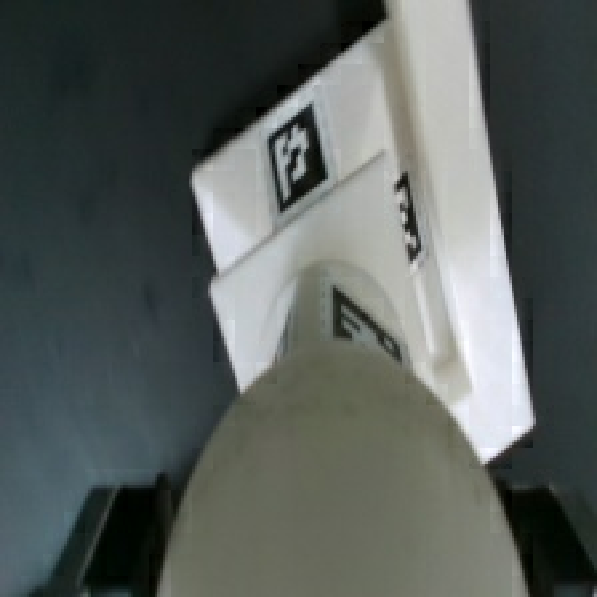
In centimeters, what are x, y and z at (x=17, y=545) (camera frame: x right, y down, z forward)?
(-14.7, 7.3, 21.6)

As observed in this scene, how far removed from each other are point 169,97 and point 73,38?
40 millimetres

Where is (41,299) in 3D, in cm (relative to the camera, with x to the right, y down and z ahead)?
(-11.9, 0.2, 19.2)

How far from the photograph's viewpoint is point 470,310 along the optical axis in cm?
16.1

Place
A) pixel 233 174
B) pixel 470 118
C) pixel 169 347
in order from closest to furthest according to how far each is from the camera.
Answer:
pixel 470 118, pixel 233 174, pixel 169 347

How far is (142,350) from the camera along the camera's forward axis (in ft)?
0.645

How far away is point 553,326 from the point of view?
0.194 m

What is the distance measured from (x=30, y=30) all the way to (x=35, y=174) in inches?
1.31

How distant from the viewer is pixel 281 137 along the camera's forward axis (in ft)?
0.545

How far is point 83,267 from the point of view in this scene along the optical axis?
0.189 m

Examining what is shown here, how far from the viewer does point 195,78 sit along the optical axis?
0.571ft

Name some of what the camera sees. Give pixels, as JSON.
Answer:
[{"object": "bulb", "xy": [321, 467]}]

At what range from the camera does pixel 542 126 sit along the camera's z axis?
0.177m

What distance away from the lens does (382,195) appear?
0.119 m

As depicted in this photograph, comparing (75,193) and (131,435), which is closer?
(75,193)

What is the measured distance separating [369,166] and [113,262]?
0.126m

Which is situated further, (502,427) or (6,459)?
(6,459)

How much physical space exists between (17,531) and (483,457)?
226mm
